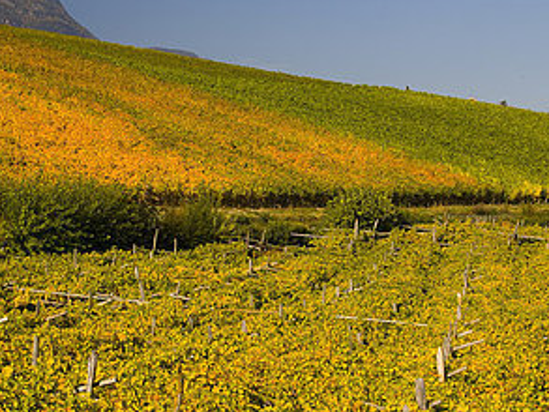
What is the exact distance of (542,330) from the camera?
18.3 m

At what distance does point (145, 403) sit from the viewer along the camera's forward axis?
11024 millimetres

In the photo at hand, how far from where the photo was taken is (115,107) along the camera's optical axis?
60302 millimetres

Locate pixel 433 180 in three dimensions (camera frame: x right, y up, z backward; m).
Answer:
(12.47, 1.97, -60.28)

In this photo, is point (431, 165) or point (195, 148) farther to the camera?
point (431, 165)

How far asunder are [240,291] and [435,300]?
6.02 meters

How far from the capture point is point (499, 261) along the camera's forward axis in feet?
108

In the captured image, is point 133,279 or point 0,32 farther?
point 0,32

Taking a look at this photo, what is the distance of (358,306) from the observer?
21182 millimetres

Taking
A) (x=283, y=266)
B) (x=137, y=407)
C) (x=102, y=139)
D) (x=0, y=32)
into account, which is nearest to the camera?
(x=137, y=407)

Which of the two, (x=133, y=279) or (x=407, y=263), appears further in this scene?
(x=407, y=263)

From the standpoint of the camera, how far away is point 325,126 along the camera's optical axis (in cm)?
7259

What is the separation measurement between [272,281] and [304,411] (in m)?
13.3

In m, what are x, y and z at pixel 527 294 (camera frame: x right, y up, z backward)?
(8.04, -2.85, -24.54)

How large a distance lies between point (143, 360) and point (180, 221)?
884 inches

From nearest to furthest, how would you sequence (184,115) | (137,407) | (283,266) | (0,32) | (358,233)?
(137,407) < (283,266) < (358,233) < (184,115) < (0,32)

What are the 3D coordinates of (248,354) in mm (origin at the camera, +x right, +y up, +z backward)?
(-524, -2940, -14843)

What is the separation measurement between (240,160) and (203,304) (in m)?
34.9

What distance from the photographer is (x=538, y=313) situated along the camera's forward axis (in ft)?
66.8

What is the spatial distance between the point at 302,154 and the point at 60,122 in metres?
19.1

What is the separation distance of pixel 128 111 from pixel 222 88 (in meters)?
19.9

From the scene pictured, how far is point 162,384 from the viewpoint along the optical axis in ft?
39.6

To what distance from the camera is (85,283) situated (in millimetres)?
21857
